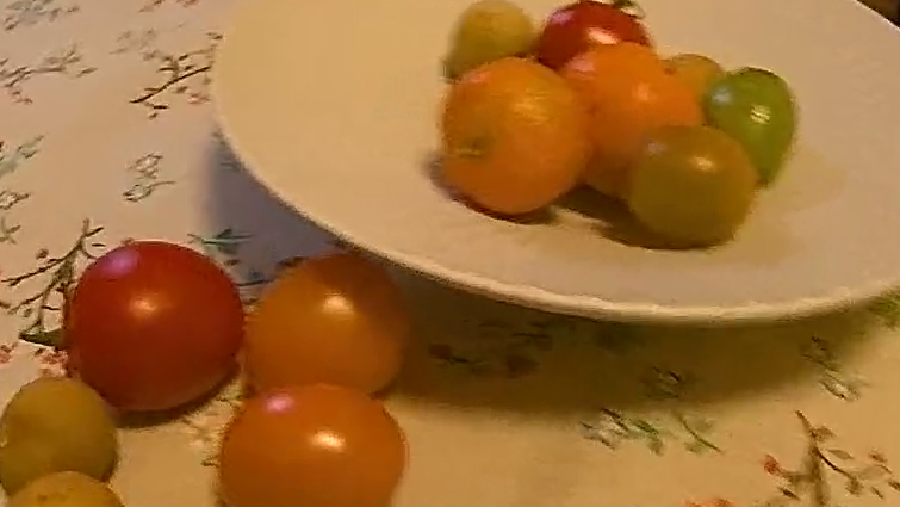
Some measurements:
Query: Considering only width, is the red tomato seen at (150, 322) narrow enough to pass between fingers opened to 18 mm? Yes or no?
Result: No
Query: Does the orange tomato seen at (514, 144) measure under 70 mm across? Yes or no?
Result: Yes
Query: With respect to the red fruit seen at (587, 20), does the orange tomato seen at (514, 144) appear down or up in the frame?
Result: Down
Query: Getting the orange tomato seen at (514, 144) to the red tomato seen at (150, 322) means moving it which way on screen, right or left?
Result: Left
Query: The red fruit seen at (587, 20) doesn't move. Which way, right or left, does the red tomato seen at (150, 322) need to travel in the image to reach it?
Result: Right
Query: In this photo, which way must the red tomato seen at (150, 322) travel vertically to reach the red fruit seen at (587, 20): up or down?
Result: Up
